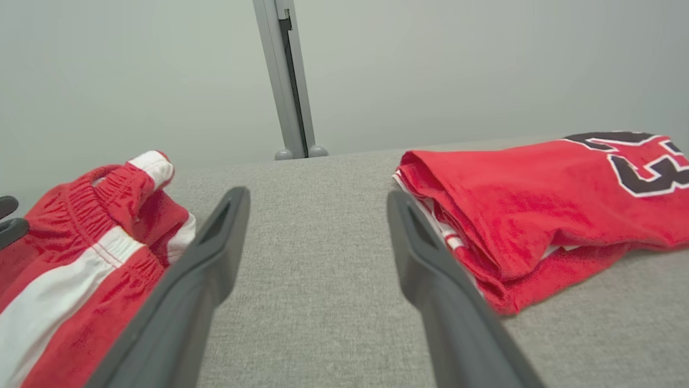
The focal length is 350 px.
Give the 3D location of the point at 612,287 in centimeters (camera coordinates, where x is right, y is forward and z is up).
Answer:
(16.1, 21.8, -5.6)

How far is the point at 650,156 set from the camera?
274mm

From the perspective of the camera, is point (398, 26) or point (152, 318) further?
point (398, 26)

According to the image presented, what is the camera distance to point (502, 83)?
0.62m

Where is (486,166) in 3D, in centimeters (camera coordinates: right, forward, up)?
(11.0, 27.7, 2.2)

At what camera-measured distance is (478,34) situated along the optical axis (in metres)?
0.58

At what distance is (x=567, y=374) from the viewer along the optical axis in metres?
0.18

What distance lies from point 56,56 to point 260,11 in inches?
15.98

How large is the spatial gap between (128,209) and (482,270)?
216mm

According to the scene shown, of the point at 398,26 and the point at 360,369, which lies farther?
the point at 398,26

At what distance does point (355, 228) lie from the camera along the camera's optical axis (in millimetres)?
281

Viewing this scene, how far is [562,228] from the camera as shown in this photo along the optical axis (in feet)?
0.71

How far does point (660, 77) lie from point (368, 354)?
0.73 m

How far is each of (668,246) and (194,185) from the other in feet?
1.34

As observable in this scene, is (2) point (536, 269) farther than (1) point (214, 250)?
Yes

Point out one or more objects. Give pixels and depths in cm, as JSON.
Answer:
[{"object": "jersey", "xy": [553, 197], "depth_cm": 23.5}, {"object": "shorts", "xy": [80, 240], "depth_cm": 18.1}]

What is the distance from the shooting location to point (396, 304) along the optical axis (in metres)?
0.22

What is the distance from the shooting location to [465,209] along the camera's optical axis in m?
0.23
